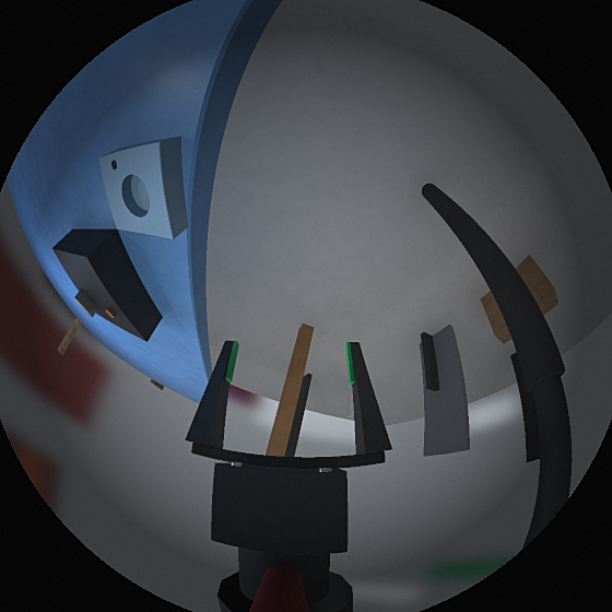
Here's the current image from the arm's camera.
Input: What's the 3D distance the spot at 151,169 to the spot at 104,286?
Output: 13.8 cm.
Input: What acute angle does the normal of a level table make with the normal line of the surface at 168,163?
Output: 90 deg.
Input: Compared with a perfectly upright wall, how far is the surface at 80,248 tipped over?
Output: 1 deg.
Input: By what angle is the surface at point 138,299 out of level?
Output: 90 deg.
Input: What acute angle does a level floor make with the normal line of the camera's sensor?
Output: 40 deg.
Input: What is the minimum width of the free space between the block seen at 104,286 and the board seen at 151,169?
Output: 3.5 cm.
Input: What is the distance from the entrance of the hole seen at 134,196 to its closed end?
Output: 0.9 cm.
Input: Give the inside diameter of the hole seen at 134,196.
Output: 3.2 cm.
